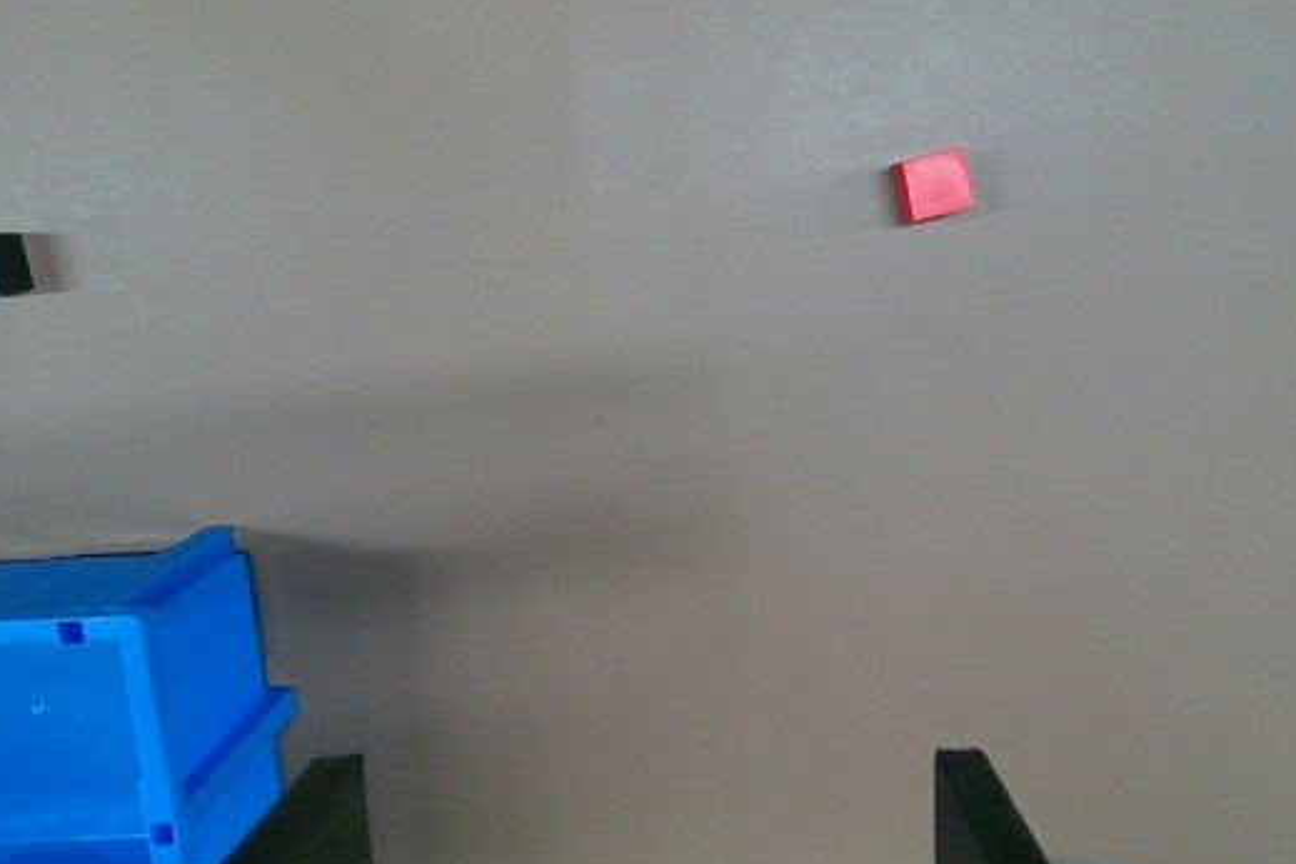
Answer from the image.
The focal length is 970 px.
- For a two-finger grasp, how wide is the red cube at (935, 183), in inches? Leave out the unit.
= 1.6
